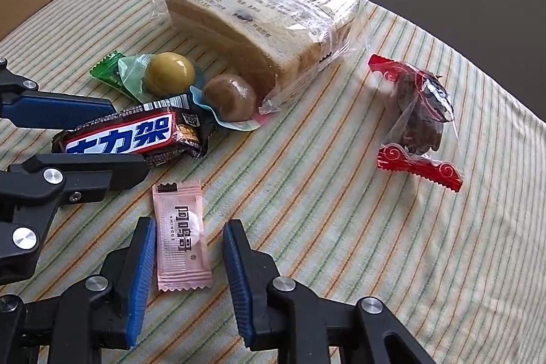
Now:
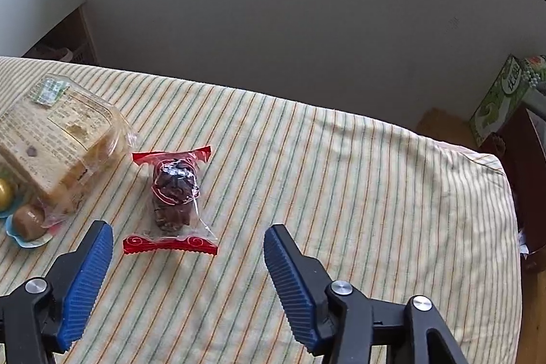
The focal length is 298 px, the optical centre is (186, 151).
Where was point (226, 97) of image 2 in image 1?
[430, 40]
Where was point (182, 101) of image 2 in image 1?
[392, 27]
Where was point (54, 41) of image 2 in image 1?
out of view
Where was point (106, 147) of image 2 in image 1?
[344, 38]
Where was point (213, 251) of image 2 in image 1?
[457, 187]
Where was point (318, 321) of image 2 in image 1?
on the gripper
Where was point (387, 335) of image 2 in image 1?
on the gripper
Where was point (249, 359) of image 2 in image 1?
[459, 322]
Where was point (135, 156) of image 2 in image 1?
[373, 58]
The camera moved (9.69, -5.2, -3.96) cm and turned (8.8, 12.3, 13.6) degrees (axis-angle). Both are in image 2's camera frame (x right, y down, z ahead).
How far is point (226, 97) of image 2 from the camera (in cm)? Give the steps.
Same point in image 1: (430, 40)
Lens distortion: too large to triangulate
Estimated depth: about 25.6 cm
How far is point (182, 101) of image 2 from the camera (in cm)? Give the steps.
Same point in image 1: (392, 27)
Lens distortion: too large to triangulate
Estimated depth: about 25.6 cm
